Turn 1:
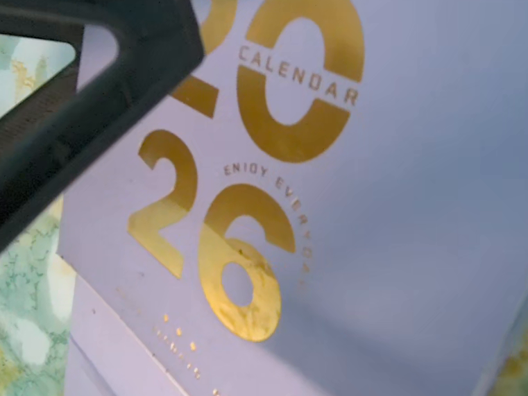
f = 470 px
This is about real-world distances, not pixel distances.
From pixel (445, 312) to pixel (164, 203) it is 0.092 m.
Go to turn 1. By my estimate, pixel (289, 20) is 0.109 m from the camera.
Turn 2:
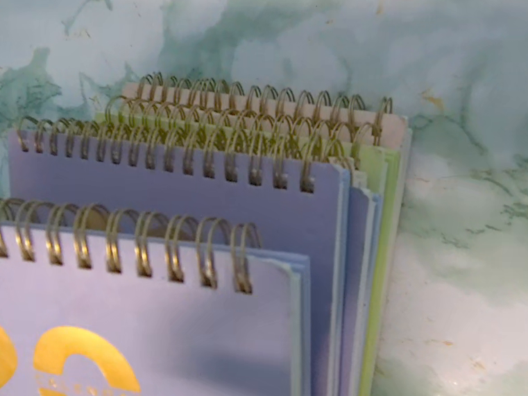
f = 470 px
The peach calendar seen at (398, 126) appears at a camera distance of 0.166 m.
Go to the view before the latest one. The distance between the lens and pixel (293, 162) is 0.113 m.
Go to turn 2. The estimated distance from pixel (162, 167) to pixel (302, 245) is 0.054 m.
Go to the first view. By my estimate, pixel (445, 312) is 0.091 m from the camera.
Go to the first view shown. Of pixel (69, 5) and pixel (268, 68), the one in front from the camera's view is pixel (69, 5).
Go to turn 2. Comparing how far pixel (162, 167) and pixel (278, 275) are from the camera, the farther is pixel (162, 167).
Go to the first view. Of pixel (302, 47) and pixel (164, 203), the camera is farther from pixel (164, 203).
